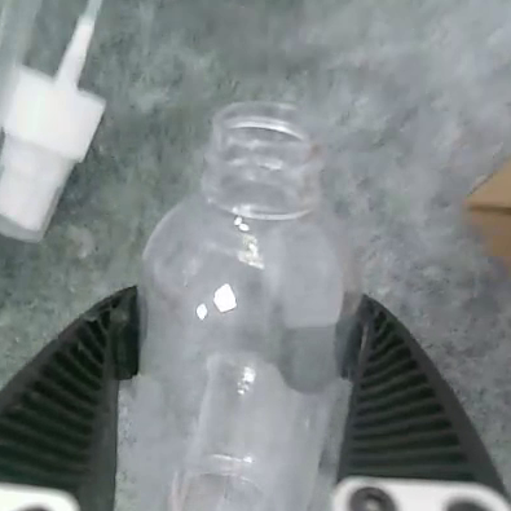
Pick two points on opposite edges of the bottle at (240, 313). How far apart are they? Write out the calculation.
Actual span ≈ 4.4 cm
Endpoints: (142, 313), (342, 313)
Span in the image = 342 - 142 = 200 px
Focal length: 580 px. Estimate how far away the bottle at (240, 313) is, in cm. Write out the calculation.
Depth = focal length * actual span / span in the image = 580 * 4.4 / 200 = 12.8 cm
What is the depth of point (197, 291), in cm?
12.6
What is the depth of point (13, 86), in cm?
14.8
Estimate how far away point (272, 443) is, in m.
0.135
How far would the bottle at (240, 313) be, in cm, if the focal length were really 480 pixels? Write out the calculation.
Depth = focal length * actual span / span in the image = 480 * 4.4 / 200 = 10.6 cm
